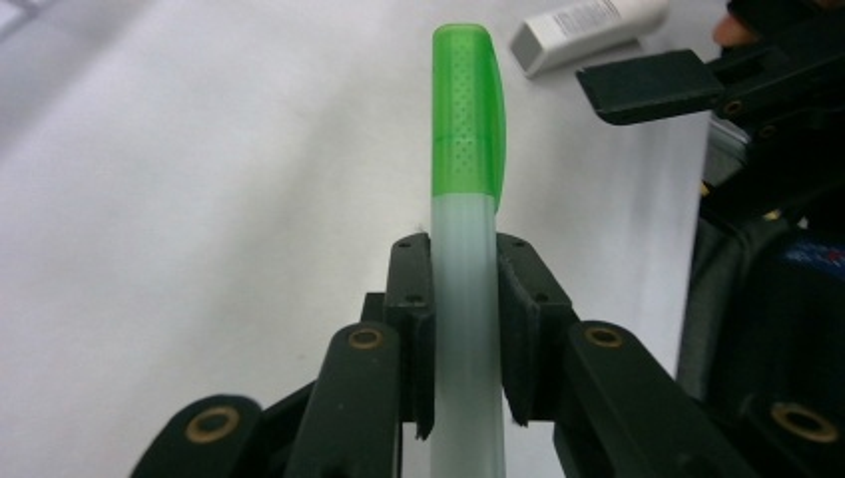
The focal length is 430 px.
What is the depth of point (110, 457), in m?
0.12
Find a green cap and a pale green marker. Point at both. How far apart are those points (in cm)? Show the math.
Green cap: at (467, 118), depth ≈ 10.4 cm
Pale green marker: at (467, 443), depth ≈ 8.1 cm
Offset across the image ≈ 6.8 cm
Depth offset = 10.4 − 8.1 = 2.3 cm
Total distance = √(offset across the image² + depth offset²) = √(6.8² + 2.3²) = 7.2 cm
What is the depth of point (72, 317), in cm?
12.7
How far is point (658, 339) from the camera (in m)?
0.18
